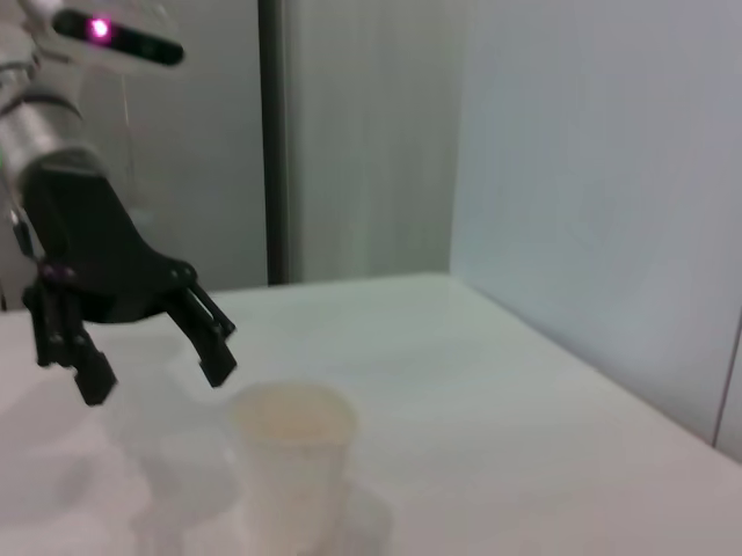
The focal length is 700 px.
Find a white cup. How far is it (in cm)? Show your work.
Location: (295, 428)
Edges: (238, 469), (344, 469)
Span in pixels = 344 − 238 = 106 px
True span ≈ 5.9 cm
Depth = focal length × true span / span in pixels = 700 × 5.9 / 106 = 39.0 cm
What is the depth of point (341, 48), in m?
1.605
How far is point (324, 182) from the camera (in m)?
1.810
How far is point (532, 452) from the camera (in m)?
0.520
